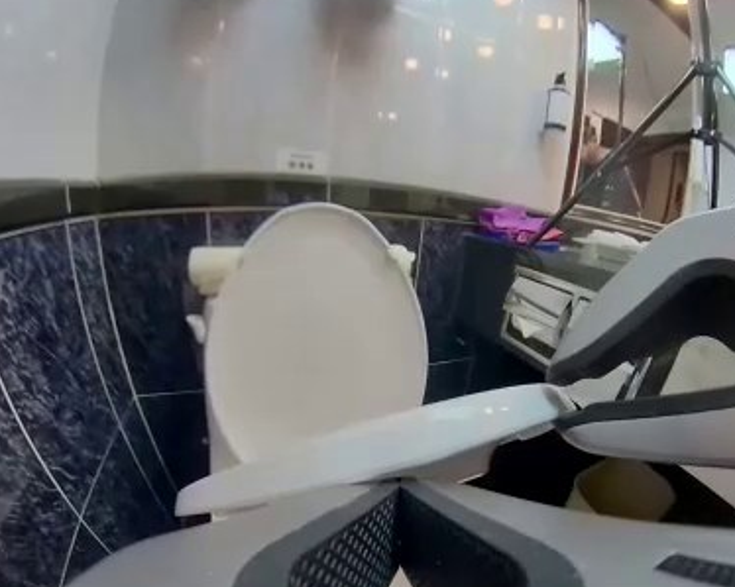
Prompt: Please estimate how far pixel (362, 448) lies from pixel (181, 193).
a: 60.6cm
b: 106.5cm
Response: a

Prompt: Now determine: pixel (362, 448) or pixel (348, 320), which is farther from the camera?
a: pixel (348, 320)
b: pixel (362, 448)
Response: a

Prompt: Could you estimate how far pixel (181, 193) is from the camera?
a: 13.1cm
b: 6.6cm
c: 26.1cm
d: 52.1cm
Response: d

